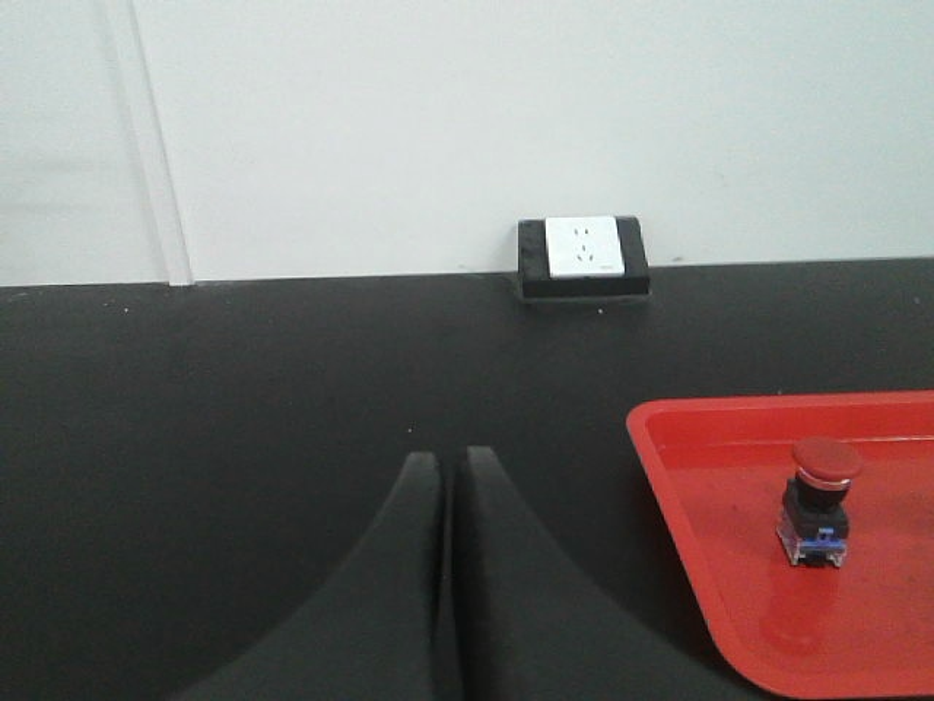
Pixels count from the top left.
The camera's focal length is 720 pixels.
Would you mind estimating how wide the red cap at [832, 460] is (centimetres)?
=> 3.7 centimeters
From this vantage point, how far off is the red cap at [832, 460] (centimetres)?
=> 42.1 centimeters
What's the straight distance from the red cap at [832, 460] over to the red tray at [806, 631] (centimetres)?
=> 9.6 centimeters
